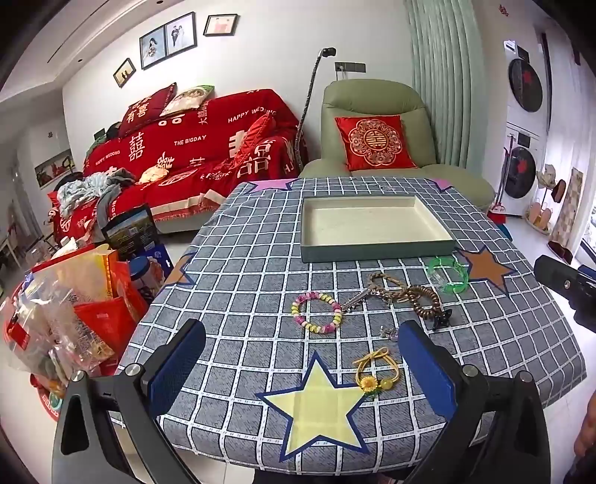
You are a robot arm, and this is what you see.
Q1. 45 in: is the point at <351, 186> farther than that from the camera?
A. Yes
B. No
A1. B

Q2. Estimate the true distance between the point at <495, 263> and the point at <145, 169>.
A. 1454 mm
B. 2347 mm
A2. B

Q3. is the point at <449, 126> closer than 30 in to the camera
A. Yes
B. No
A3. B

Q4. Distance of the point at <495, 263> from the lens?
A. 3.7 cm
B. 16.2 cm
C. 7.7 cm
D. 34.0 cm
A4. D

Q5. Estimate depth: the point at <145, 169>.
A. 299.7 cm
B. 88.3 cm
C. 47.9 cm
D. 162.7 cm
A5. D

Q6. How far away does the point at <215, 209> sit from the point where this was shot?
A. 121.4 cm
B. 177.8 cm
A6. A

